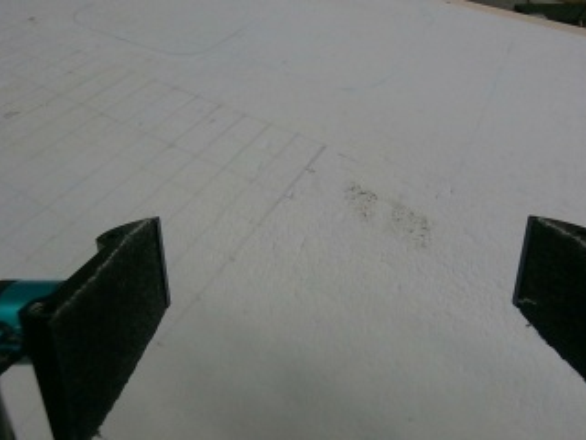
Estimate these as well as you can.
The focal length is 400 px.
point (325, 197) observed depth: 21 cm.
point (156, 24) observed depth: 34 cm.
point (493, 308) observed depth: 17 cm.
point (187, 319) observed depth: 16 cm.
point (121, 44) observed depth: 31 cm.
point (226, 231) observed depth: 19 cm.
